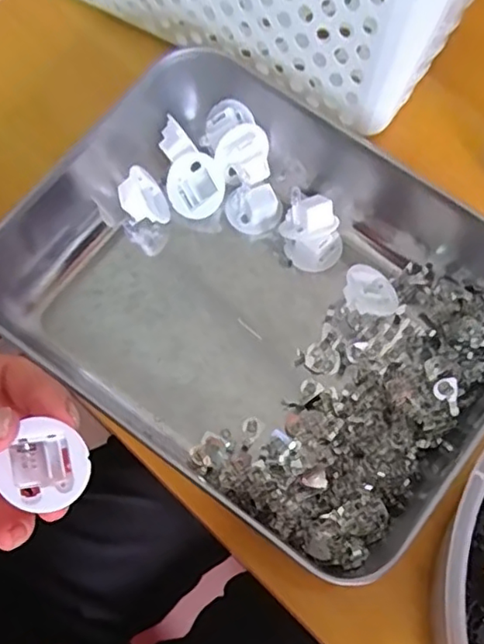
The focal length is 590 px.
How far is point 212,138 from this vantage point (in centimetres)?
37.7

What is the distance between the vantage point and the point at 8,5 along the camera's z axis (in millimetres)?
439

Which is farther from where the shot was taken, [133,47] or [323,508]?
[133,47]

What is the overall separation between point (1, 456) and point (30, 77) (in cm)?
31.5

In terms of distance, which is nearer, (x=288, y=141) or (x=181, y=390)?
(x=181, y=390)

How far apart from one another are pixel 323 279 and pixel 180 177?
0.100 metres

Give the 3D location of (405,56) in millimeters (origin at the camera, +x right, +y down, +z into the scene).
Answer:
(80, -123, 352)

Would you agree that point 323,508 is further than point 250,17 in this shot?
No

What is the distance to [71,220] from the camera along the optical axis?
1.101 feet

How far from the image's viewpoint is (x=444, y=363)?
1.089 ft

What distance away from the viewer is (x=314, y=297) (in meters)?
0.357

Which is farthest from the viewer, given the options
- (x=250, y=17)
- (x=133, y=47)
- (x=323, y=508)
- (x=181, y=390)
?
(x=133, y=47)

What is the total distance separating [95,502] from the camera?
1.360ft

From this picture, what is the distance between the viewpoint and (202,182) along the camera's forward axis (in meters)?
0.373

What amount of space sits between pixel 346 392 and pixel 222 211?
134mm

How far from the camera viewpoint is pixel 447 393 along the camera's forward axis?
31.8 cm

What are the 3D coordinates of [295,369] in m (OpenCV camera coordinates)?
(0.029, 0.031, 0.335)

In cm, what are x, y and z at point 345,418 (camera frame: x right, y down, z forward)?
(5.5, 5.5, 31.5)

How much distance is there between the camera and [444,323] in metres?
0.347

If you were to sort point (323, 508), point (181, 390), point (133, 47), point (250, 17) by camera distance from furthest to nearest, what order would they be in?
point (133, 47), point (250, 17), point (181, 390), point (323, 508)

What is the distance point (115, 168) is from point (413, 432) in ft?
0.732

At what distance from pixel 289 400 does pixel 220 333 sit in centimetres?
5.7

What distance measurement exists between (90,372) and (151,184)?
0.118 m
